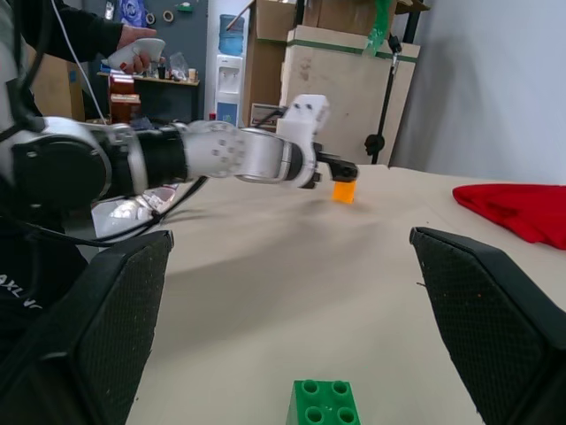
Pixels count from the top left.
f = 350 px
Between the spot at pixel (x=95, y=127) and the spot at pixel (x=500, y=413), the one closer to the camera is the spot at pixel (x=500, y=413).
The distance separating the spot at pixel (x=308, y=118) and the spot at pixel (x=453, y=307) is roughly 15 inches.
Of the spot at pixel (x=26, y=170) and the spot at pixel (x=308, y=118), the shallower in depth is the spot at pixel (x=26, y=170).
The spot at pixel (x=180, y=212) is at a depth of 17 inches.
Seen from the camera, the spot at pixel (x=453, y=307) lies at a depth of 3 inches.
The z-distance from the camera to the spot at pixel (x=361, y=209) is 20 inches.
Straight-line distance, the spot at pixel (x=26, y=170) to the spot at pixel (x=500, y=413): 11 inches.
